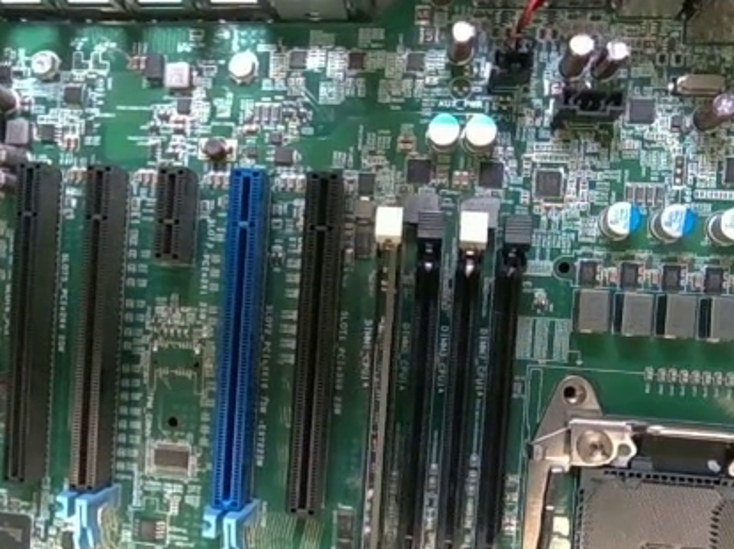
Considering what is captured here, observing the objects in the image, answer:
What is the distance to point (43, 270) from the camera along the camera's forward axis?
19.1 centimetres

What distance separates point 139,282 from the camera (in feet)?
0.64

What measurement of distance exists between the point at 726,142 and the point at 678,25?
32 millimetres

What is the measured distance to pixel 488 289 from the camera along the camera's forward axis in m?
0.18

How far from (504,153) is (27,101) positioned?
0.14 meters

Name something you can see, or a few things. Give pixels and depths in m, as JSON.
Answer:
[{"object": "ram", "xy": [380, 427], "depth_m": 0.185}, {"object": "green motherboard", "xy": [181, 409], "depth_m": 0.191}]

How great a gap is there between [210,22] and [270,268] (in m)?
0.07

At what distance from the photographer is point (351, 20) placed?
7.65 inches

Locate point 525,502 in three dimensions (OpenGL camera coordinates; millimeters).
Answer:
(41, -60, -181)

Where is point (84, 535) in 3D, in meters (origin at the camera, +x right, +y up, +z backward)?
(-0.075, -0.070, -0.176)

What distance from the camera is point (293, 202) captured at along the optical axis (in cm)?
19.2

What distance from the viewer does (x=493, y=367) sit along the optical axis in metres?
0.18

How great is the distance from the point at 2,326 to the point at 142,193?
57 millimetres

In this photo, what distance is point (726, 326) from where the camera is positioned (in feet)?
0.57

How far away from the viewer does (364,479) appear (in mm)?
184
